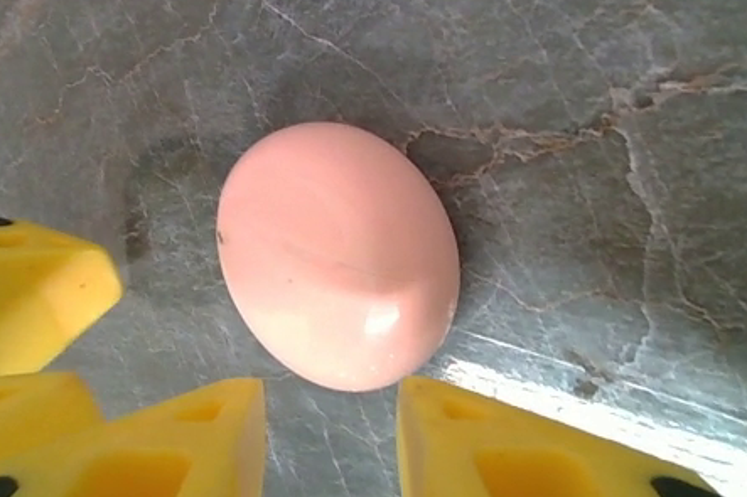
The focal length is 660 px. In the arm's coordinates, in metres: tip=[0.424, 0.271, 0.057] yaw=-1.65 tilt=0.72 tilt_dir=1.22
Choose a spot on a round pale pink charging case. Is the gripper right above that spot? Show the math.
Round pale pink charging case: at (334, 231)
Where the gripper would land: (401, 353)
Gap right in the image ≈ -0.012 m
Gap up in the image ≈ 0.019 m
Image right, in the arm's axes = (cos(yaw), sin(yaw)) = (cos(-1.65), sin(-1.65)) = (-0.079, -0.997)
Image up, in the arm's axes = (-sin(yaw), cos(yaw)) = (0.997, -0.079)
Move = gap right × image right + gap up × image up = -0.012 × (-0.079, -0.997) + 0.019 × (0.997, -0.079) = (0.020, 0.010) m
New position = tip + move = (0.424, 0.271) + (0.020, 0.010) = (0.444, 0.281) m
Length of the move = √(0.020² + 0.010²) = 0.022 m
Lined up (within 0.02 m)? 0.022 ≥ 0.02, so no
